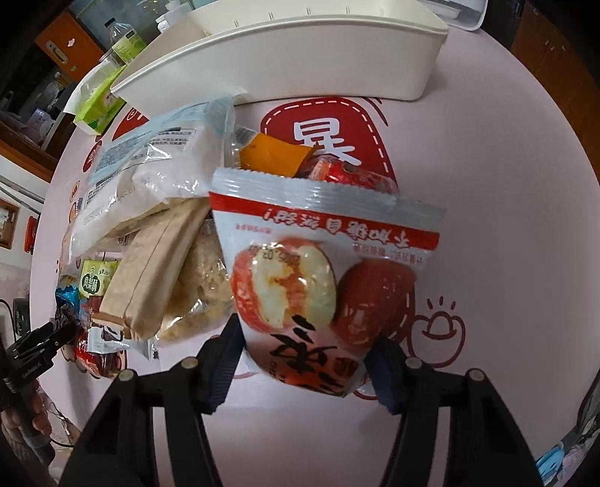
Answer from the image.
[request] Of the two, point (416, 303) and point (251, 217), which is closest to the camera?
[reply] point (251, 217)
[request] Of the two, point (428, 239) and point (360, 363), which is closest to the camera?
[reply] point (428, 239)
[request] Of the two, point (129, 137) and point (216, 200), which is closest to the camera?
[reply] point (216, 200)
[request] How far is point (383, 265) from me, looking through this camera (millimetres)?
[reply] roughly 70 millimeters
